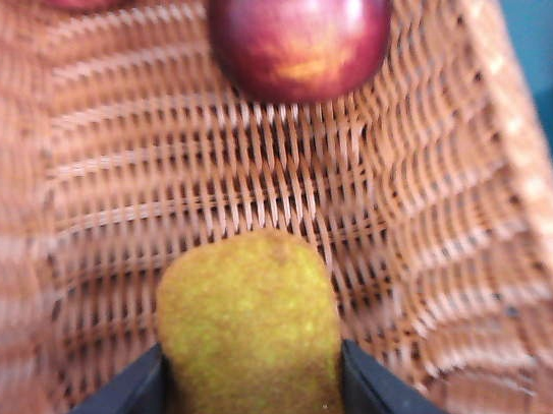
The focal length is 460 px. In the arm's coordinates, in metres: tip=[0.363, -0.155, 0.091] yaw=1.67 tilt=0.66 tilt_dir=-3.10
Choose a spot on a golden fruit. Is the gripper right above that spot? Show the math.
Golden fruit: pixel (253, 366)
Spot straight below the gripper: (258, 355)
Offset right in the picture ≈ -0.002 m
Offset up in the picture ≈ -0.004 m
Picture right, in the arm's axes = (cos(yaw), sin(yaw)) = (cos(1.67), sin(1.67)) = (-0.099, 0.995)
Picture up, in the arm's axes = (-sin(yaw), cos(yaw)) = (-0.995, -0.099)
Move = offset right × picture right + offset up × picture up = -0.002 × (-0.099, 0.995) + (-0.004) × (-0.995, -0.099) = (0.004, -0.002) m
Target = tip + move = (0.363, -0.155) + (0.004, -0.002) = (0.367, -0.157) m
Length of the move = √(0.004² + (-0.002)²) = 0.004 m
Lined up (within 0.02 m)? 0.004 < 0.02, so yes
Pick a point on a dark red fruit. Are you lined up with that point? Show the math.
Dark red fruit: pixel (299, 41)
Spot straight below the gripper: (258, 355)
Offset right in the picture ≈ 0.014 m
Offset up in the picture ≈ 0.100 m
Picture right, in the arm's axes = (cos(yaw), sin(yaw)) = (cos(1.67), sin(1.67)) = (-0.099, 0.995)
Picture up, in the arm's axes = (-sin(yaw), cos(yaw)) = (-0.995, -0.099)
Move = offset right × picture right + offset up × picture up = 0.014 × (-0.099, 0.995) + 0.100 × (-0.995, -0.099) = (-0.101, 0.004) m
Target = tip + move = (0.363, -0.155) + (-0.101, 0.004) = (0.262, -0.151) m
Length of the move = √((-0.101)² + 0.004²) = 0.101 m
Lined up (within 0.02 m)? 0.101 ≥ 0.02, so no
